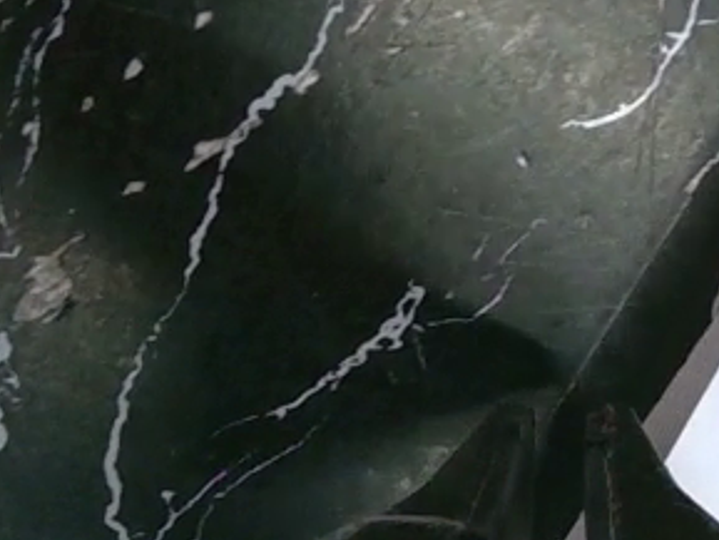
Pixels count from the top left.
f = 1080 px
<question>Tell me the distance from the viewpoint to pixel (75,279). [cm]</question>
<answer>15.0 cm</answer>
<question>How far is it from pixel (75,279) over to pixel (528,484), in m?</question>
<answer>0.064 m</answer>
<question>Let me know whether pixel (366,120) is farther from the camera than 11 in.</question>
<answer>no</answer>
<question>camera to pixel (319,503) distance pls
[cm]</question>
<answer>16.2 cm</answer>
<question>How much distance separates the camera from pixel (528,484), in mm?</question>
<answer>144 mm</answer>
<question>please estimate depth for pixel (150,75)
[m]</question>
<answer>0.144 m</answer>
